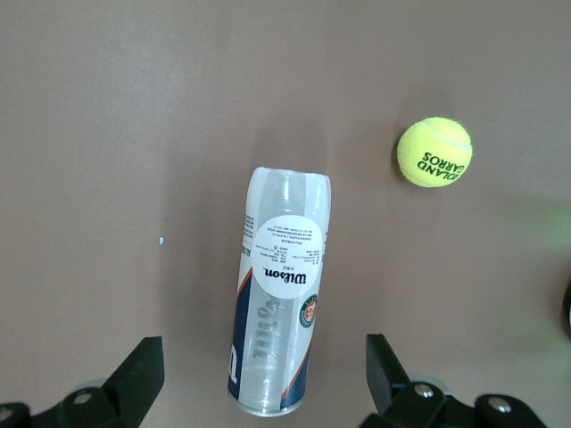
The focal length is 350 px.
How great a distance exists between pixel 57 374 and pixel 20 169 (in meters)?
0.189

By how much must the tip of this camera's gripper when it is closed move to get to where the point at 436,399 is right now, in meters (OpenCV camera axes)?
(0.054, -0.006, -0.064)

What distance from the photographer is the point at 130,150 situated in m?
0.303

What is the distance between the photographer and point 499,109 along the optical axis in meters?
0.389

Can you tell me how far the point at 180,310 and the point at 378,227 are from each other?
8.74 inches

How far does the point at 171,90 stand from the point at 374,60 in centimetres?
19.9

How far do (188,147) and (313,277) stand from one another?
162 millimetres

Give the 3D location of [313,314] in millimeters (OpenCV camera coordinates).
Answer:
(23, 88, 308)

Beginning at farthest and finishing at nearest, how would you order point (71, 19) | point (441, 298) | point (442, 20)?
point (441, 298)
point (442, 20)
point (71, 19)

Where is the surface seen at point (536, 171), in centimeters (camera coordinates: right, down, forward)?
(30.3, -5.3, 41.6)

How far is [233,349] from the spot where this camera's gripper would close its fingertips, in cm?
16.5

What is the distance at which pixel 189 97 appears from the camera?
0.308 meters

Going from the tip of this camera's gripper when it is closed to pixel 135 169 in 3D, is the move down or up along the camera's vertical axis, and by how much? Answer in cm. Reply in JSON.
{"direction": "up", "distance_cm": 10.0}

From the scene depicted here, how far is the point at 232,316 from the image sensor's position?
0.351m

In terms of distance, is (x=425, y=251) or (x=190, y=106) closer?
(x=190, y=106)

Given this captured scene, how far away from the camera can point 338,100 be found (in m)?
0.342

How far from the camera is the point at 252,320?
11.47 inches

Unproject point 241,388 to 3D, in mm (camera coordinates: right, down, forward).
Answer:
(-40, 151, 299)

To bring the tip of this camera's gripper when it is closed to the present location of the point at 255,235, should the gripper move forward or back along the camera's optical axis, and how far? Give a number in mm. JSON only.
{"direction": "forward", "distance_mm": 122}

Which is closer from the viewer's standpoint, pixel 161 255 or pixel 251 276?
pixel 251 276

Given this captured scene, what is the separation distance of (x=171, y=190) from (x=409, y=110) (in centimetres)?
25.5

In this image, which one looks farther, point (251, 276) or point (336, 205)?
point (336, 205)

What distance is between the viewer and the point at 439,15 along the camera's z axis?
353 mm

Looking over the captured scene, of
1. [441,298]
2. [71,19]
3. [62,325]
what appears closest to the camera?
[71,19]

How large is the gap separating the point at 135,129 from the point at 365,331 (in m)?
0.317

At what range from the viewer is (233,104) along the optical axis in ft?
1.044

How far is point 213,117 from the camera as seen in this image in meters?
0.316
